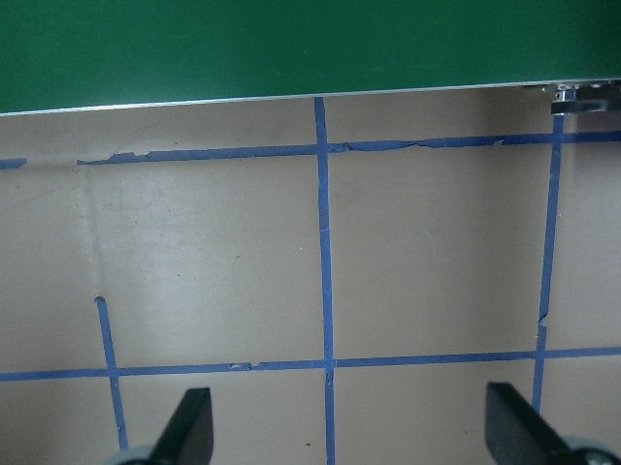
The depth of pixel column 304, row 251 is 48.0 centimeters.
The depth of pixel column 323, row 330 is 50.0 centimeters.
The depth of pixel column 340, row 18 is 36.2 centimeters.
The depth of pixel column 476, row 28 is 36.3 centimeters.
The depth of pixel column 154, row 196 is 46.6 centimeters.
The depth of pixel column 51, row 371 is 51.0 centimeters.
